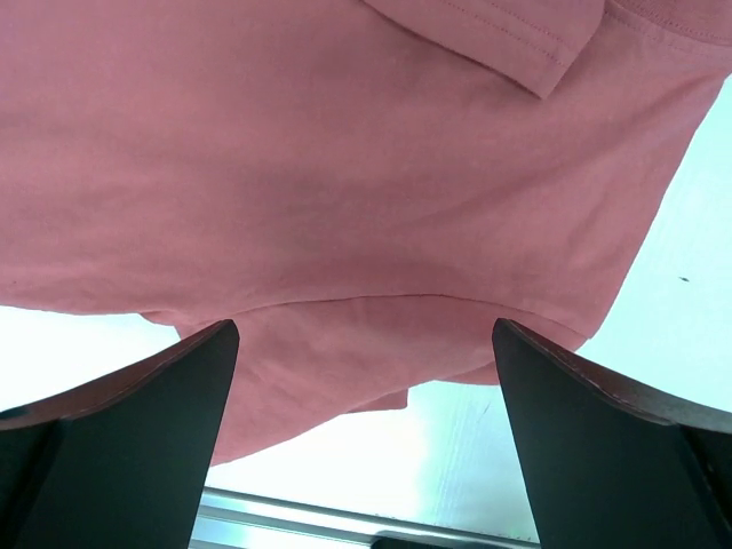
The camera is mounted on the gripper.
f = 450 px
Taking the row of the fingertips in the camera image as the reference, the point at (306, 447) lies below it.
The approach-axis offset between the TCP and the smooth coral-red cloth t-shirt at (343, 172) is 3.6 inches.
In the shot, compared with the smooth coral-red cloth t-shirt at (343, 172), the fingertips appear lower.
